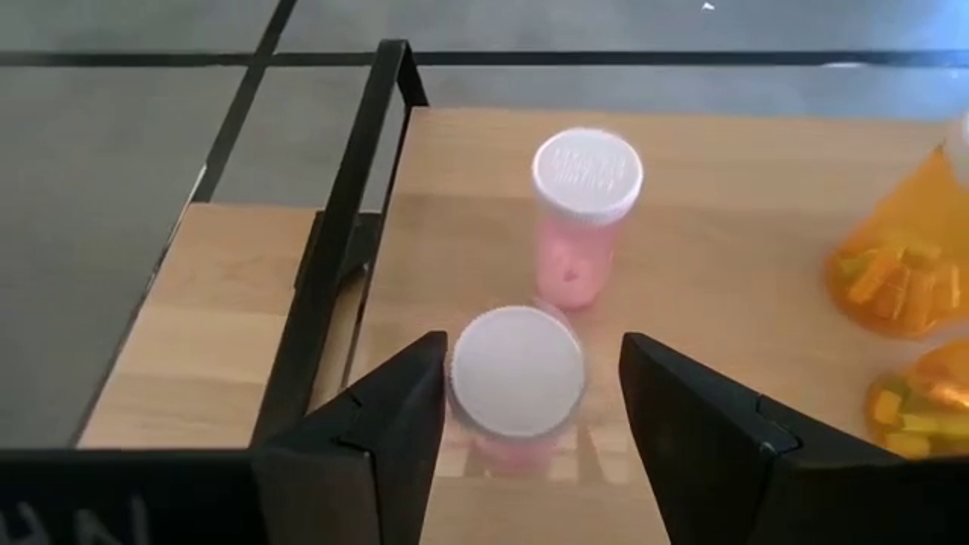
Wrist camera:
The sideways and vertical offset from the gripper's axis to the yellowish bottle at <897, 267> is 11.5 cm right and 0.7 cm up.
Measured sideways from the fingers, the position of the pink medicine bottle at <586, 167> is 1.4 cm right.
Along where the gripper points, the separation between its tips and the pink medicine bottle at <586, 167> is 2.7 cm.
The axial distance from the jaws to the yellowish bottle at <897, 267> is 4.4 cm.
